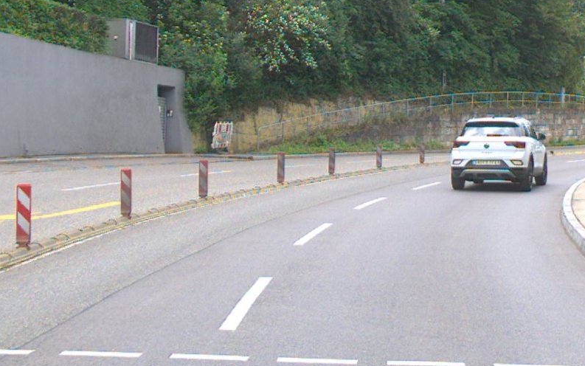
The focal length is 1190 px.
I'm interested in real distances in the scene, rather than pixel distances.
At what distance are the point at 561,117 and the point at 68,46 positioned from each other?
1470 inches

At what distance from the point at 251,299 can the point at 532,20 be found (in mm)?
57672

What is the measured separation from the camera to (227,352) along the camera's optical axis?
8047 mm

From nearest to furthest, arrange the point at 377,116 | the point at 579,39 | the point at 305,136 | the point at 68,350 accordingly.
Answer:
the point at 68,350
the point at 305,136
the point at 377,116
the point at 579,39

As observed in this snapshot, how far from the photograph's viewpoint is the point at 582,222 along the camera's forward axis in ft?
54.0

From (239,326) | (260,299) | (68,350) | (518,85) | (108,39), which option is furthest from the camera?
(518,85)

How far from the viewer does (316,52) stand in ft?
160

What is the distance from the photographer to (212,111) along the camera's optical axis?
42107 mm

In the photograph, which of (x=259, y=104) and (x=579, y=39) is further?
(x=579, y=39)

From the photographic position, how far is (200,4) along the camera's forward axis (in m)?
47.6

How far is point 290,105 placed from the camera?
48.5 m

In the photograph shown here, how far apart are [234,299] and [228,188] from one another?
1518 cm

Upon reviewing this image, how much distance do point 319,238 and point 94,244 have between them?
2.84 m

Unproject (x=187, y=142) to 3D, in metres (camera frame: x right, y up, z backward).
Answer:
(-3.55, 1.33, -41.37)

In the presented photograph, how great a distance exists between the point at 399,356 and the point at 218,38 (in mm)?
36836

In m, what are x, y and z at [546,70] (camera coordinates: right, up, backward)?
(14.26, 6.00, -65.91)

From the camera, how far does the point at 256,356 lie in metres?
7.89

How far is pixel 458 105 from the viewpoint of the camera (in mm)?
59494

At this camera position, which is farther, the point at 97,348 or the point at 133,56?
the point at 133,56

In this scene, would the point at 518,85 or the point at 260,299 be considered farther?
the point at 518,85

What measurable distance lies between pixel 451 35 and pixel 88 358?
51.7m

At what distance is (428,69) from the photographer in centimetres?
5733

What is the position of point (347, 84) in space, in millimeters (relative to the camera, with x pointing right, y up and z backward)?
(2332, 4031, -51108)
